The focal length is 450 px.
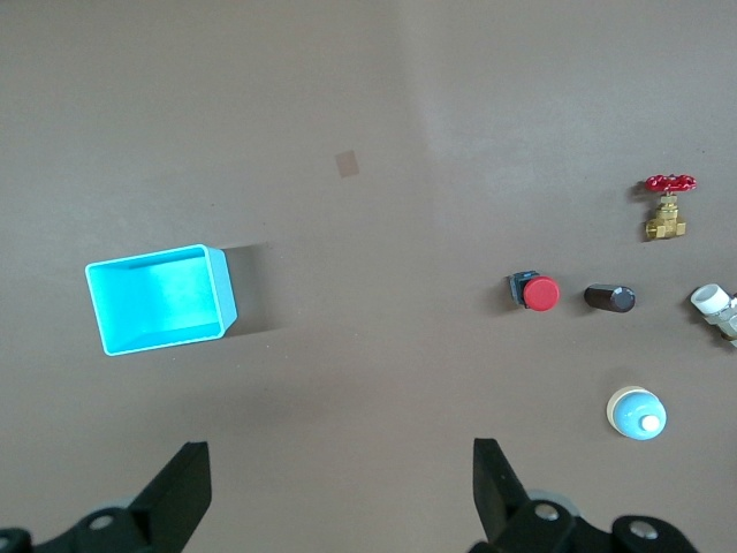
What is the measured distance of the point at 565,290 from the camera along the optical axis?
556mm

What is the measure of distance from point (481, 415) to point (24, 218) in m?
0.642

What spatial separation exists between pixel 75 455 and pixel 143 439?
0.100m

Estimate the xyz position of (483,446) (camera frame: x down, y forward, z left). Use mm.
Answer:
(53, 144, -36)

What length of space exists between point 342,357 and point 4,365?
0.455 metres

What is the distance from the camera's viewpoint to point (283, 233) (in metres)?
0.560

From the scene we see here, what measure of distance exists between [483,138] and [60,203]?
0.538 m

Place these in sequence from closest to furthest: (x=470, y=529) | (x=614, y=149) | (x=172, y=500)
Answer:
(x=172, y=500)
(x=614, y=149)
(x=470, y=529)

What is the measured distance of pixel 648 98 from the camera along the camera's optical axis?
0.526m

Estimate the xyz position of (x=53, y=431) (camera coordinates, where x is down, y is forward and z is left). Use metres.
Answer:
(0.204, 0.600, 0.432)

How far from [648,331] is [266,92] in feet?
1.837

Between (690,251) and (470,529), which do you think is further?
(470,529)

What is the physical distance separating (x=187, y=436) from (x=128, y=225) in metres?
0.287

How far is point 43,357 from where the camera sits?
589 mm

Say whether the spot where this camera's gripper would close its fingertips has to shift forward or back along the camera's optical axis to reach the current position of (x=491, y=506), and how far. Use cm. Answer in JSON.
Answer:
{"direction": "back", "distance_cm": 3.8}

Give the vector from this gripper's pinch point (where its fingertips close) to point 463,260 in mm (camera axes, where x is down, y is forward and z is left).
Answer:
(-88, 392, -124)

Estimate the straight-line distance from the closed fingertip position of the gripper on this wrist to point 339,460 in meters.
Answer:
0.462

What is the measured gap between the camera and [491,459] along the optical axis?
132 mm

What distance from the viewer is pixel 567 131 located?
0.534 meters

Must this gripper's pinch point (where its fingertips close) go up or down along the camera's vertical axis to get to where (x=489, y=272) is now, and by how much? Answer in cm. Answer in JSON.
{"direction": "up", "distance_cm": 7.3}

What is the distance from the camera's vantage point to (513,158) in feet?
1.771

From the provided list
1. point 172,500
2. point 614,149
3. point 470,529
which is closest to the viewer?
point 172,500

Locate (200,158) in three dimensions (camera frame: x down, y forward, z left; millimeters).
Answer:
(-153, 553, 213)

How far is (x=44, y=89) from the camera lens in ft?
1.803

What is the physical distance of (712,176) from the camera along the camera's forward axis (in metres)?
0.534

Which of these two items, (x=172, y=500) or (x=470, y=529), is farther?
(x=470, y=529)

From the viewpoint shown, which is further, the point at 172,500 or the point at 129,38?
the point at 129,38
